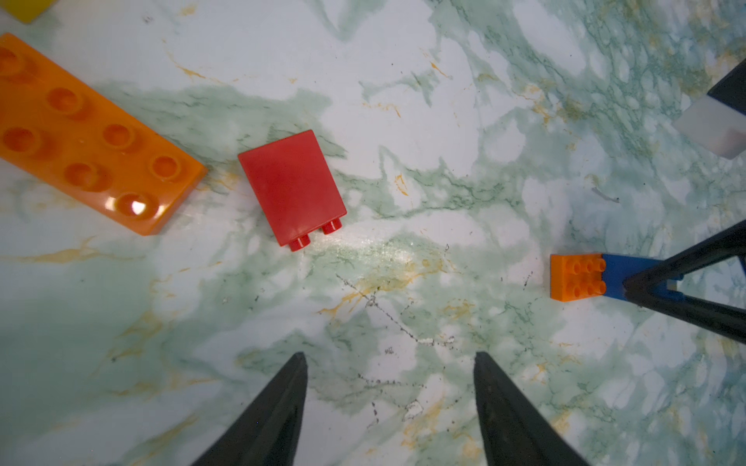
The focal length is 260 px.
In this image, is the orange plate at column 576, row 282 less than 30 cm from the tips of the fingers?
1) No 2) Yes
2
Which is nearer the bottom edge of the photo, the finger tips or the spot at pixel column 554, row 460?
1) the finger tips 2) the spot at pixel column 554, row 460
2
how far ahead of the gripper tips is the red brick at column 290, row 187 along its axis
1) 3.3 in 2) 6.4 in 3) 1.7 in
3
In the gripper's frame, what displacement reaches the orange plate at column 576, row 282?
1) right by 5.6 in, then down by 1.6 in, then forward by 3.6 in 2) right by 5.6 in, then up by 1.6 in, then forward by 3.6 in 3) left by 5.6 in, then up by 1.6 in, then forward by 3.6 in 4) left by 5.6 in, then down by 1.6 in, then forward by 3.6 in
1
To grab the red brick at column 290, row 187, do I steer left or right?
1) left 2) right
1
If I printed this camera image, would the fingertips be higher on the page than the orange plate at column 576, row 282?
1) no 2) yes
1
